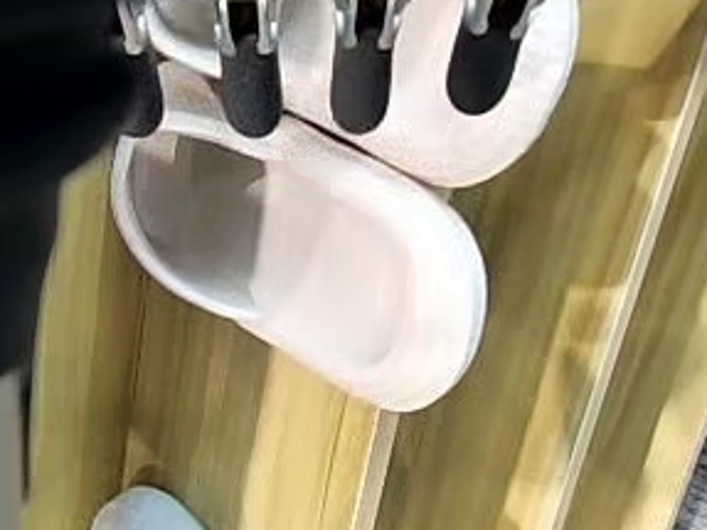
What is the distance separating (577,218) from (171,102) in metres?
0.26

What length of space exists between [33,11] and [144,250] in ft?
0.89

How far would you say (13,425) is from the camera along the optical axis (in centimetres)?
5.6

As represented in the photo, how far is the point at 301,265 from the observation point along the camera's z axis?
1.038 feet

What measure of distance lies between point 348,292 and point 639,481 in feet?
1.37

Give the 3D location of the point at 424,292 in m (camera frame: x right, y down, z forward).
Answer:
(0.023, 0.009, 0.263)

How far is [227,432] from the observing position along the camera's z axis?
16.01 inches

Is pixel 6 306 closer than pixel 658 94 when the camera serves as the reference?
Yes

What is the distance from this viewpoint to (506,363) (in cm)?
48.0

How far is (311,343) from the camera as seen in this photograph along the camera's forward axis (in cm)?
30.4

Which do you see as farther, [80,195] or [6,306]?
[80,195]

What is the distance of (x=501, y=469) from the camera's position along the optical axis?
0.49m

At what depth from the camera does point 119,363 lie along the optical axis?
0.45 metres

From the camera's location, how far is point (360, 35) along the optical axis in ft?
0.55

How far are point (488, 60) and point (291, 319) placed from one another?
0.523 feet

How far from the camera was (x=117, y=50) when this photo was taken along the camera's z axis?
59mm

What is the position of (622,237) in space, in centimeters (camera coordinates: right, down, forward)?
(14.0, -1.4, 44.5)

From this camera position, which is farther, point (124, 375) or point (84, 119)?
point (124, 375)

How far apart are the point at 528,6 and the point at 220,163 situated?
19.3 centimetres

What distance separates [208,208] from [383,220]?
3.80 inches

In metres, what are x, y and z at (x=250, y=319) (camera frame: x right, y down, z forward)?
(-0.044, 0.024, 0.328)
